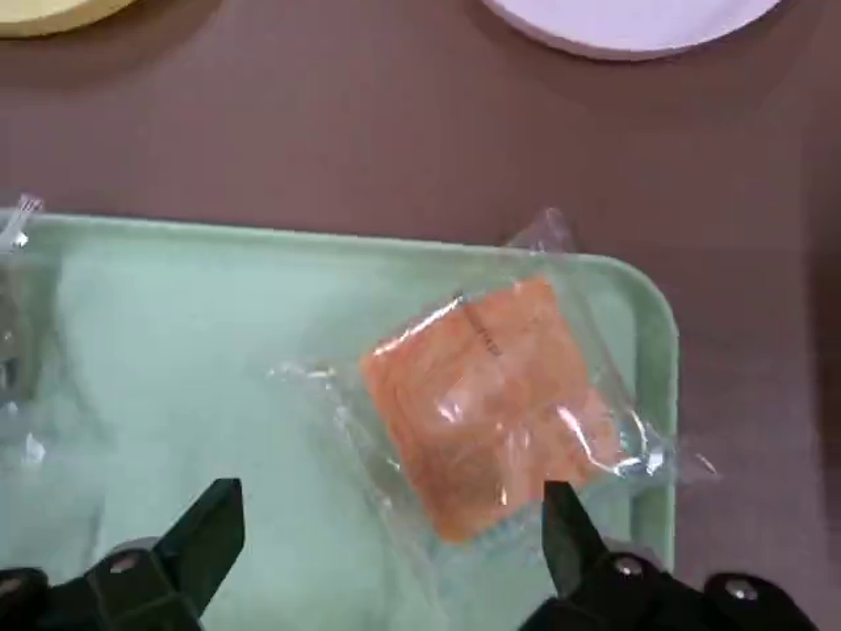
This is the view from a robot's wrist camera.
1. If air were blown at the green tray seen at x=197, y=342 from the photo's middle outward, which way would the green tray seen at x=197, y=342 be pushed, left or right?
left
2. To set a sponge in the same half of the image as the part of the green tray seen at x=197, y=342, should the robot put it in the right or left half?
left
